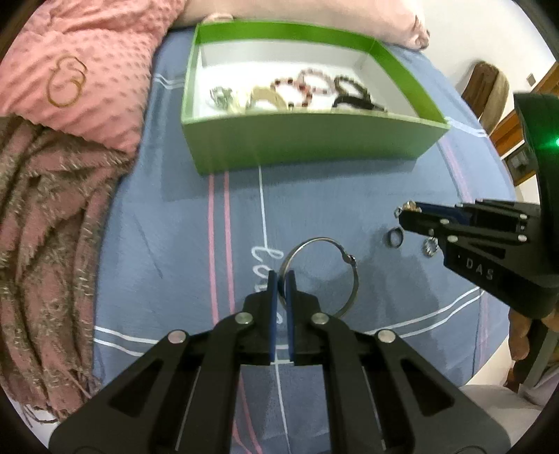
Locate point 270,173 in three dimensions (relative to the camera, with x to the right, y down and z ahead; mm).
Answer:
(-8, -46, 200)

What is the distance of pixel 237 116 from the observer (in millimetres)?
128

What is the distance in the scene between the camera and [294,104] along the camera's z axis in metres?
0.23

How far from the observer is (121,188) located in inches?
6.70

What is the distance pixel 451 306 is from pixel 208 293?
0.877ft

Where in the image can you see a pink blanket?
(87, 70)

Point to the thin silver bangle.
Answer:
(323,274)

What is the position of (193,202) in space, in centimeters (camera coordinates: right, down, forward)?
(-7.6, -1.8, 18.0)

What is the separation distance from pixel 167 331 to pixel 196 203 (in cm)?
11.4

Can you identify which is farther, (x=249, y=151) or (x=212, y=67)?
(x=212, y=67)

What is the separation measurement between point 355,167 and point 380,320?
0.16 meters

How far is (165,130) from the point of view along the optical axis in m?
0.20

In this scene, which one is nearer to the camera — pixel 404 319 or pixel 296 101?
pixel 404 319

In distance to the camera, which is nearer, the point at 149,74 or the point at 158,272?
the point at 158,272

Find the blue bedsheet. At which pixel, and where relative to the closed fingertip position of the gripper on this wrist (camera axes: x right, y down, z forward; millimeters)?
(175, 227), offset (-90, -31, 40)

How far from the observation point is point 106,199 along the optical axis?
0.15 m

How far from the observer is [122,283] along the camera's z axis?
14.7 centimetres

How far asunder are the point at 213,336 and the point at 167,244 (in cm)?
12.3

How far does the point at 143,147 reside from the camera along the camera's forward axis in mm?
185

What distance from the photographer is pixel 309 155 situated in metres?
0.20
